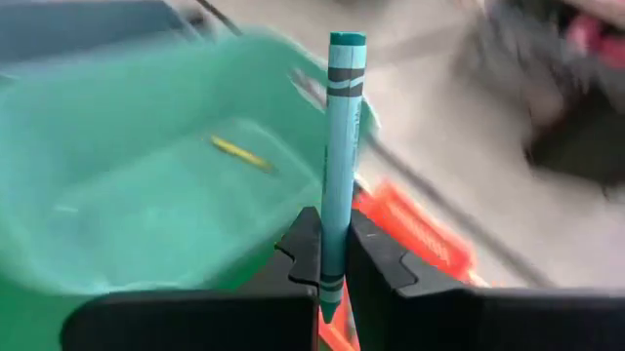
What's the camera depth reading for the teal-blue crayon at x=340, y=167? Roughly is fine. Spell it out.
eight centimetres

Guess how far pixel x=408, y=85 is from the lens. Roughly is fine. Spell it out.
two hundred thirty-two centimetres

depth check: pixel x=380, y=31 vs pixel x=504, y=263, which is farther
pixel x=380, y=31

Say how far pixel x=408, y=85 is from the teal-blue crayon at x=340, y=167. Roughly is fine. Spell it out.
two hundred forty-three centimetres

